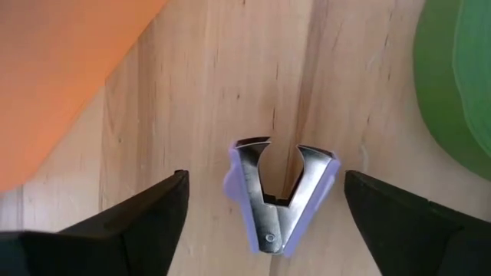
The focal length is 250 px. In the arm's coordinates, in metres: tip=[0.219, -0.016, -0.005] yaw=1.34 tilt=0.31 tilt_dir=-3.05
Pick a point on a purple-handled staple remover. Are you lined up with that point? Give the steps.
Purple-handled staple remover: at (277, 218)
Where the gripper would land: (270, 183)
Gap right in the picture ≈ 0.002 m
Gap up in the picture ≈ -0.010 m
Picture right, in the arm's axes = (cos(yaw), sin(yaw)) = (cos(1.34), sin(1.34)) = (0.229, 0.973)
Picture up, in the arm's axes = (-sin(yaw), cos(yaw)) = (-0.973, 0.229)
Move = gap right · picture right + gap up · picture up = 0.002 · (0.229, 0.973) + (-0.010) · (-0.973, 0.229) = (0.010, 0.000) m
Goal = tip + move = (0.219, -0.016) + (0.010, 0.000) = (0.229, -0.016) m
Distance to move = √(0.010² + 0.000²) = 0.010 m
Lined up (within 0.02 m)? 0.010 < 0.02, so yes
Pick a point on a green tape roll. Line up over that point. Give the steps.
Green tape roll: at (453, 41)
Where the gripper would land: (270, 183)
Gap right in the picture ≈ 0.057 m
Gap up in the picture ≈ 0.051 m
Picture right, in the arm's axes = (cos(yaw), sin(yaw)) = (cos(1.34), sin(1.34)) = (0.229, 0.973)
Picture up, in the arm's axes = (-sin(yaw), cos(yaw)) = (-0.973, 0.229)
Move = gap right · picture right + gap up · picture up = 0.057 · (0.229, 0.973) + 0.051 · (-0.973, 0.229) = (-0.037, 0.067) m
Goal = tip + move = (0.219, -0.016) + (-0.037, 0.067) = (0.182, 0.051) m
Distance to move = √((-0.037)² + 0.067²) = 0.077 m
Lined up before the move (within 0.02 m)? 0.077 ≥ 0.02, so no
